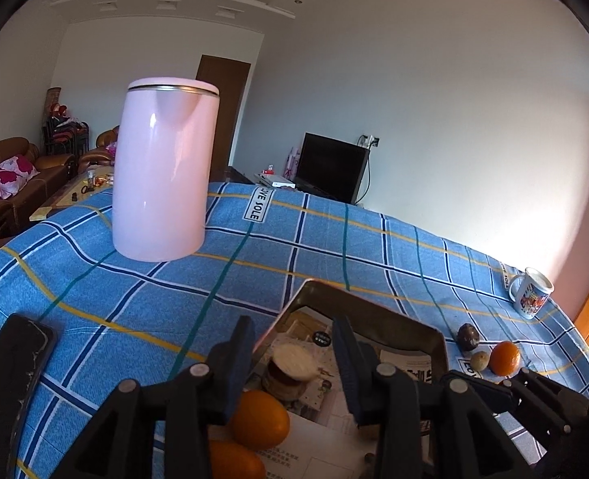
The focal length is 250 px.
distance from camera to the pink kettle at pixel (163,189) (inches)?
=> Approx. 9.7 in
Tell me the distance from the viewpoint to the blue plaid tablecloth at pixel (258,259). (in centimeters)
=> Approx. 33.3 cm
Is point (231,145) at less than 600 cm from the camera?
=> Yes
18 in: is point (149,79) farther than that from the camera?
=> No
